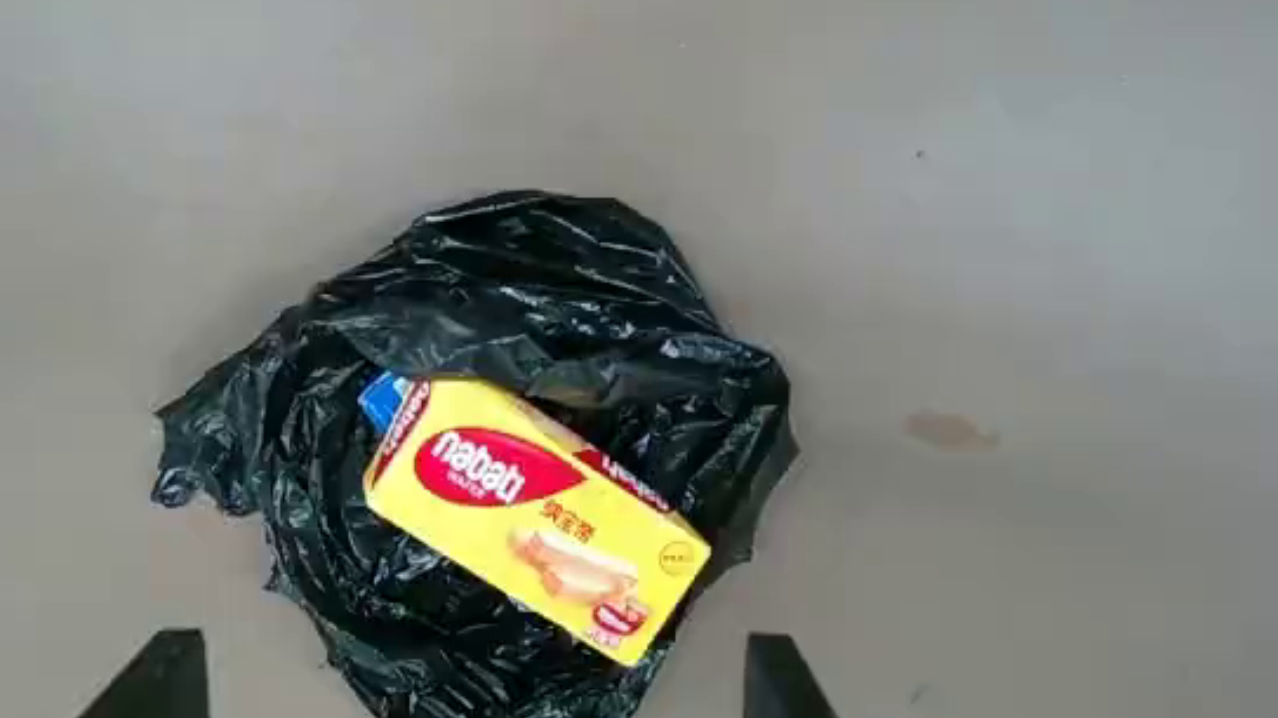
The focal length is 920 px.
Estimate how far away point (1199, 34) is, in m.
0.595
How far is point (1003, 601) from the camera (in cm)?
67.3
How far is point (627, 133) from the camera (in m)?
0.591
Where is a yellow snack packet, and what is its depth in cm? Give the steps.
Pixel: (537, 514)
Edges: (391, 420), (679, 603)
Span in the image = sqrt((679 - 391)^2 + (603 - 420)^2) = 341 px
Physical span ≈ 21.1 cm
Distance from the camera = focal length * physical span / span in the image = 920 * 21.1 / 341 = 56.9 cm
